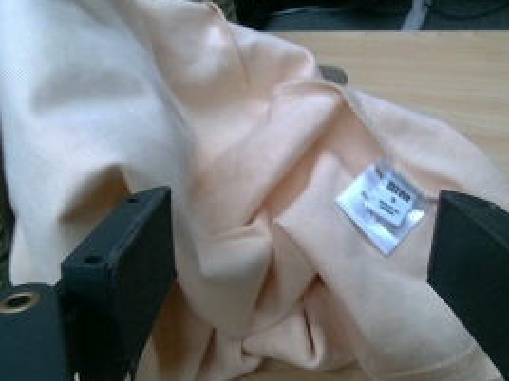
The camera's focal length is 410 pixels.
The physical width of the white label near <382, 203> comes out to 3 cm.
The camera is separated from the garment by 14 cm.
The segment joining the garment near <154, 97> and the white label near <382, 203> has a length of 10 cm.
